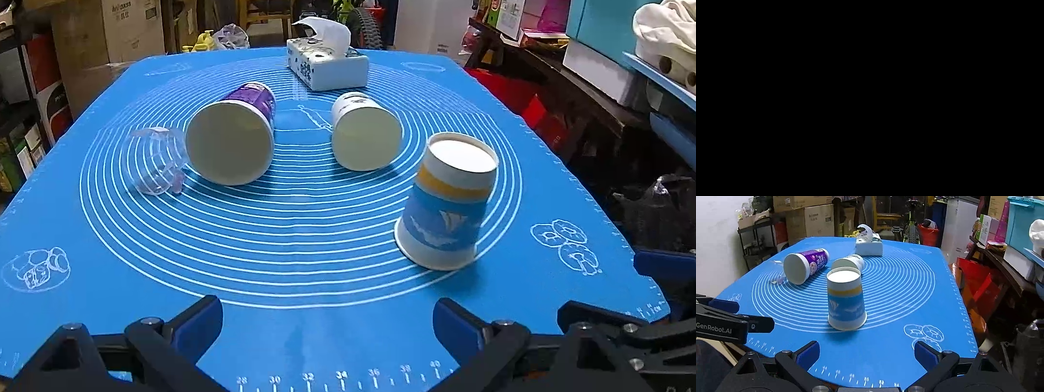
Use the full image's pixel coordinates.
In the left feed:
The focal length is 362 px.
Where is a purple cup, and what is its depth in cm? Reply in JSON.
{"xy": [233, 132], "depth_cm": 28.7}
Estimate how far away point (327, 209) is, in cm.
29.9
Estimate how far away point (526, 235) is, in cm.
28.7
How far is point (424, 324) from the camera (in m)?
0.22
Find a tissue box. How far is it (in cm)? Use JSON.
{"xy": [327, 62], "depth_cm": 46.1}
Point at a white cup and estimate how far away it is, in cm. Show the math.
Position in the image: (366, 129)
Edges: (332, 131), (403, 131)
Apparent span = 403 − 332 = 71 px
Actual span ≈ 6.6 cm
Distance = focal length × actual span / apparent span = 362 × 6.6 / 71 = 33.7 cm
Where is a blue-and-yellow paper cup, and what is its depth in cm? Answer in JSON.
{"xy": [445, 209], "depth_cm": 22.5}
